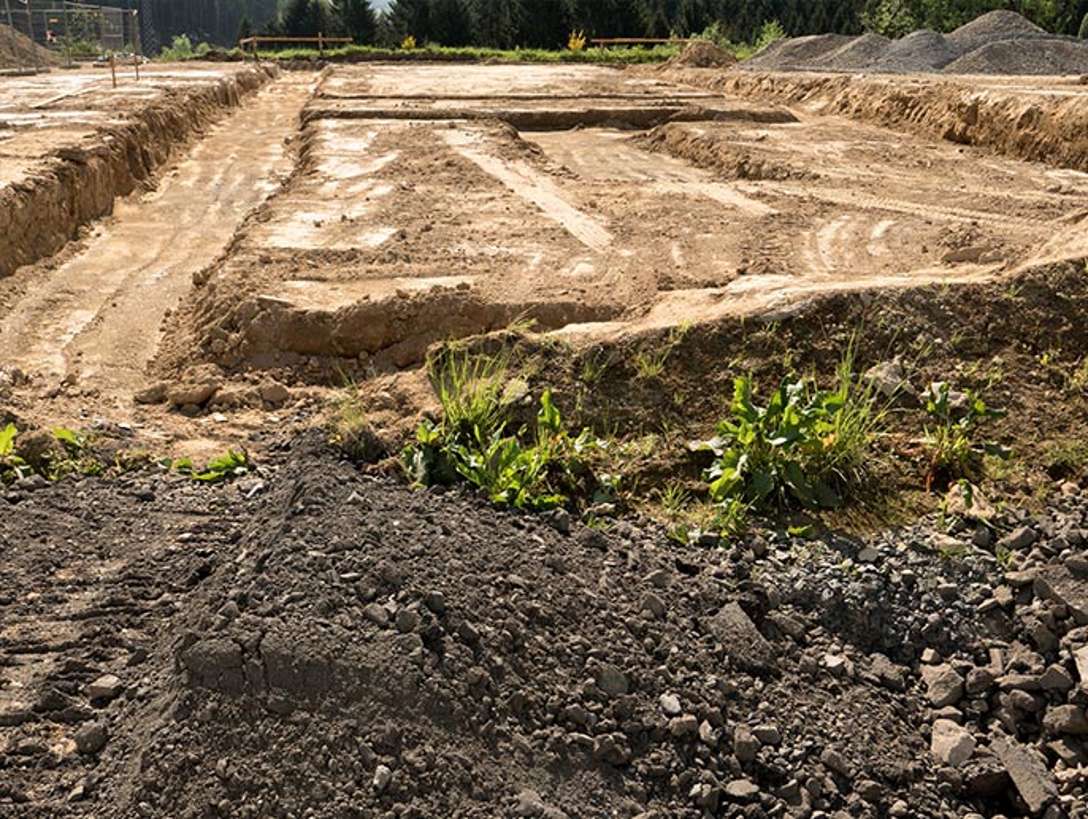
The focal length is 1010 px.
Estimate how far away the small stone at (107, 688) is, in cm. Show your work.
Edges: (86, 688), (123, 688)
True span ≈ 12.8 cm
Span in the image = 123 − 86 = 37 px
Distance from the camera = focal length × true span / span in the image = 1010 × 12.8 / 37 = 349.4 cm
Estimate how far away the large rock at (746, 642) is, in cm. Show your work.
Edges: (720, 608), (769, 673)
True span ≈ 29.9 cm
Span in the image = √((769 − 720)² + (673 − 608)²) = 81 px
Distance from the camera = focal length × true span / span in the image = 1010 × 29.9 / 81 = 372.8 cm
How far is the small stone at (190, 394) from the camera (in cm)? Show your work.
Edges: (168, 396), (219, 388)
True span ≈ 34.3 cm
Span in the image = √((219 − 168)² + (396 − 388)²) = 52 px
Distance from the camera = focal length × true span / span in the image = 1010 × 34.3 / 52 = 666.2 cm
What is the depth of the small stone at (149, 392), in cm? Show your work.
Edges: (133, 396), (168, 390)
True span ≈ 23.9 cm
Span in the image = √((168 − 133)² + (396 − 390)²) = 36 px
Distance from the camera = focal length × true span / span in the image = 1010 × 23.9 / 36 = 670.5 cm
